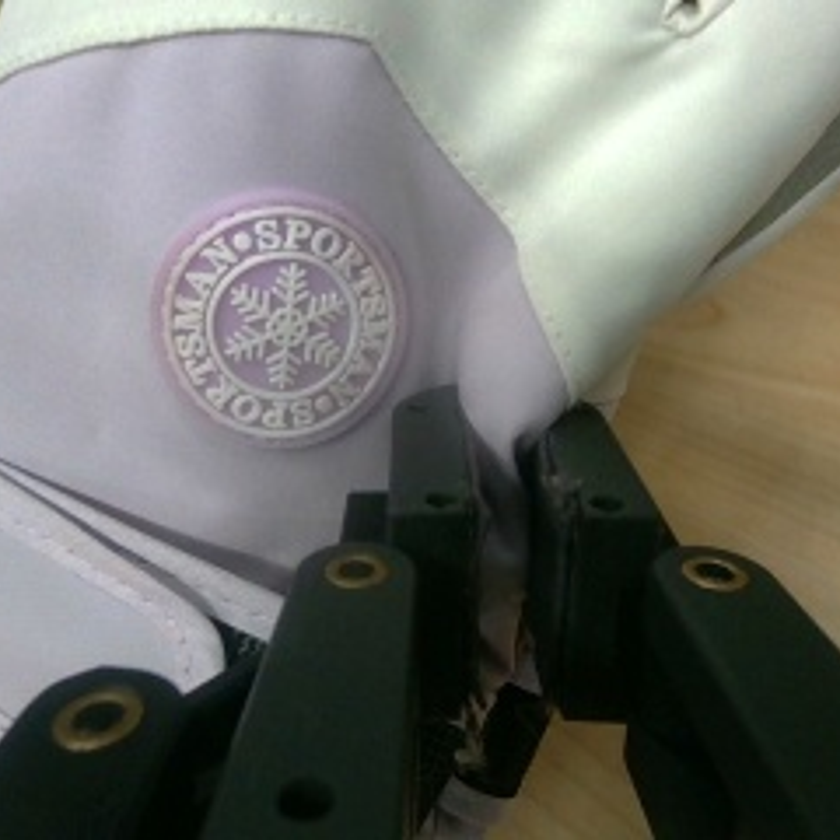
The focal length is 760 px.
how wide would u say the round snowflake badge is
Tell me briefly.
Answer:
Just about 2.7 centimetres.
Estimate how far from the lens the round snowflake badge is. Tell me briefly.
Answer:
9.2 centimetres from the camera.
